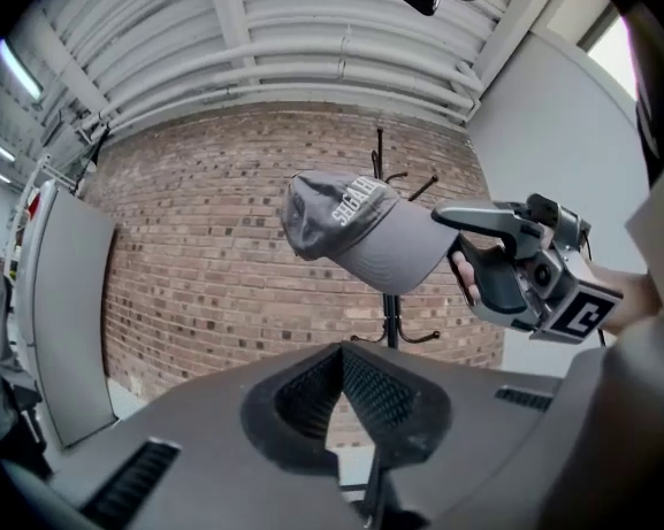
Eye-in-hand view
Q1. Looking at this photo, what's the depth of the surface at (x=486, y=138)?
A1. 36.7 inches.

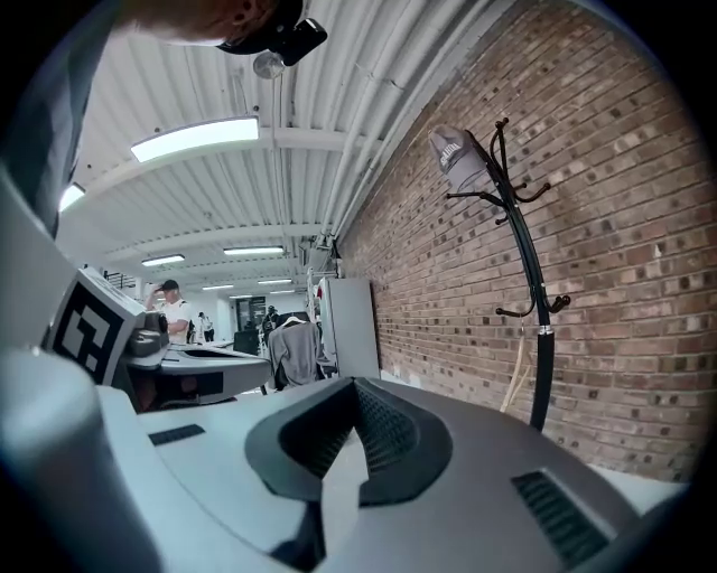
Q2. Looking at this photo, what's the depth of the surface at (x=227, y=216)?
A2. 99.7 inches.

